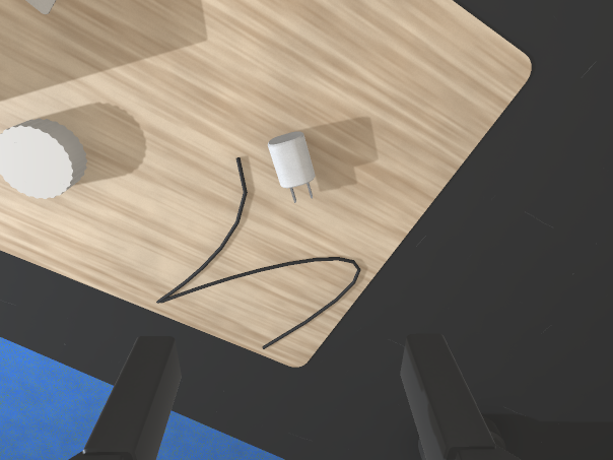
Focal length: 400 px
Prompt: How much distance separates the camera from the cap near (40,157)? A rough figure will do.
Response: 27 centimeters

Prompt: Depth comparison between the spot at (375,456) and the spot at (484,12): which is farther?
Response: the spot at (375,456)

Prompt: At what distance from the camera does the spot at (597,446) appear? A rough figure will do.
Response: 47 centimeters

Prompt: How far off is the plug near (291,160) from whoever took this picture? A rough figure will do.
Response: 28 centimeters

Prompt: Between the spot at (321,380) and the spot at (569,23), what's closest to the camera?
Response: the spot at (569,23)

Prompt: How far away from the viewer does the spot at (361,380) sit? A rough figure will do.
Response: 41 centimeters

